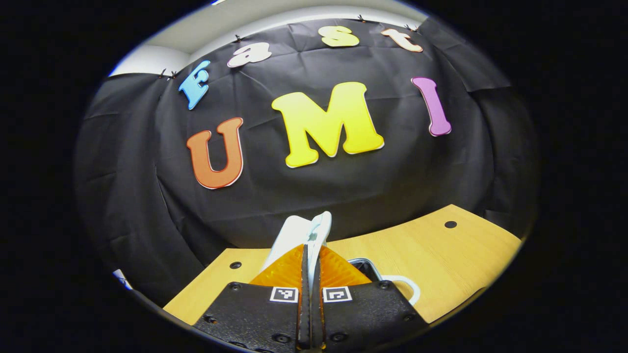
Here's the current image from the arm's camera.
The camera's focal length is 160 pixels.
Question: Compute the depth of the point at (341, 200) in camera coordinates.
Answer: about 0.505 m

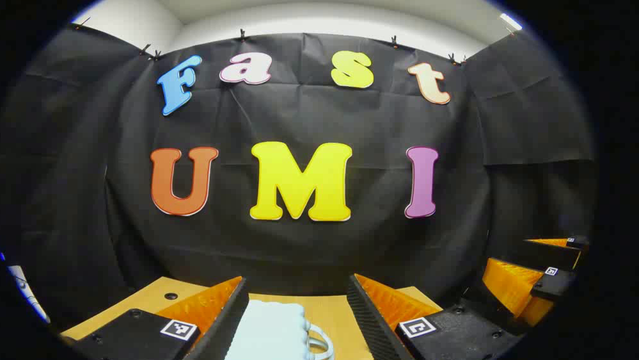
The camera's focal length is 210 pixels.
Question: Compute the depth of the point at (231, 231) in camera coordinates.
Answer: about 0.618 m

